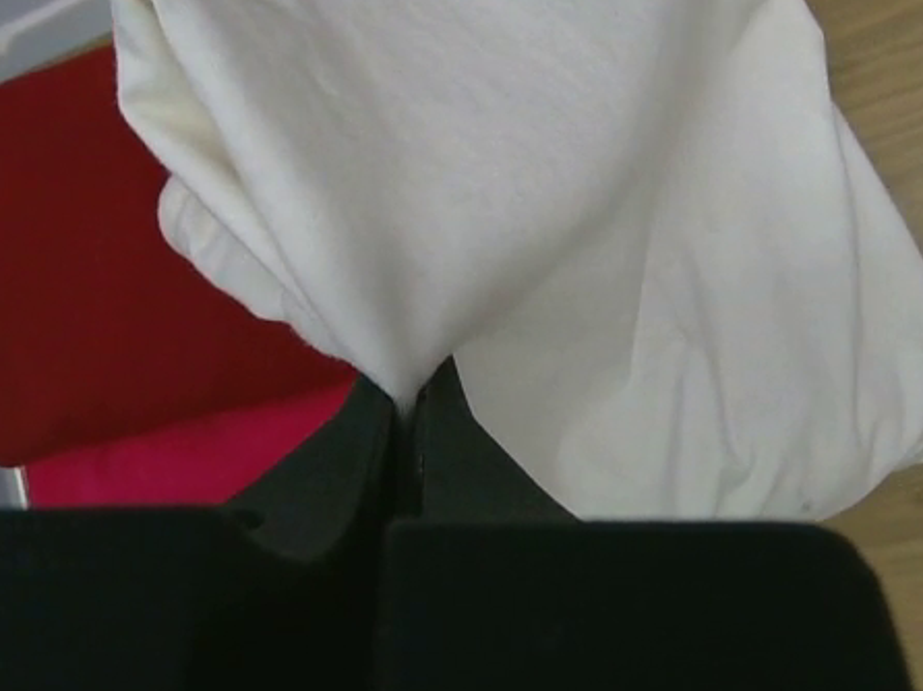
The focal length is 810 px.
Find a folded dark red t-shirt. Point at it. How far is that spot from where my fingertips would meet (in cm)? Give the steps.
Where the fingertips would meet: at (413, 366), depth ~ 14.9 cm
Folded dark red t-shirt: at (50, 255), depth ~ 35.0 cm
Forward = object depth - fingertip depth = 35.0 - 14.9 = 20.1 cm
Right of the fingertips ~ -16.6 cm
Down from the fingertips ~ -2.3 cm
Straight-line distance = sqrt(forward**2 + right**2 + down**2) = sqrt(20.1**2 + (-16.6)**2 + (-2.3)**2) = 26.2 cm
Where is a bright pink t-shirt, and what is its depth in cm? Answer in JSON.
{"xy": [174, 452], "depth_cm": 36.5}
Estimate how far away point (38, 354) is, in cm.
35.1
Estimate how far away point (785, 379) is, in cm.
24.4
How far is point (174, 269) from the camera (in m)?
0.335
